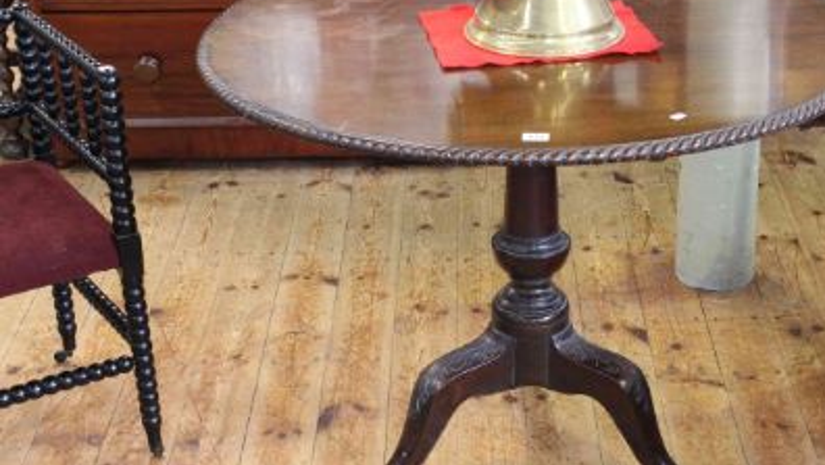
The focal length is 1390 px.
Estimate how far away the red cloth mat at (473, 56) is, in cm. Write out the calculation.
Edges: (427, 40), (646, 24)
Actual span ≈ 31.7 cm
Span in the image = √((646 - 427)² + (40 - 24)²) = 220 px
Distance = focal length × actual span / span in the image = 1390 × 31.7 / 220 = 200.3 cm
